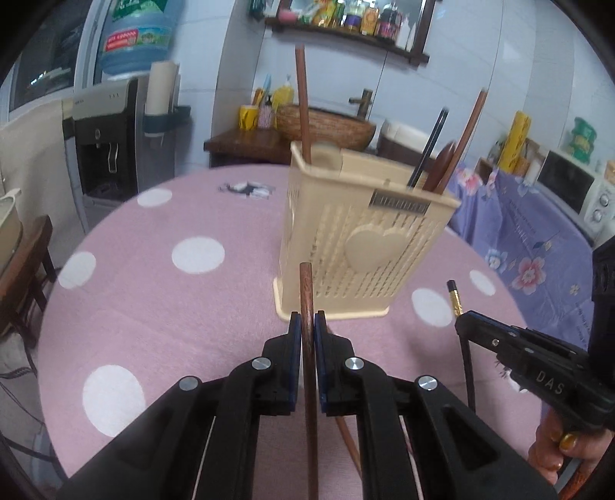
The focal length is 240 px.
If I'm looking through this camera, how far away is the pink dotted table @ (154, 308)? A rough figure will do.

~8 in

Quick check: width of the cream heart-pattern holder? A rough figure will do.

~2 in

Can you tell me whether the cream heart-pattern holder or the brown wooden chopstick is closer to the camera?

The brown wooden chopstick

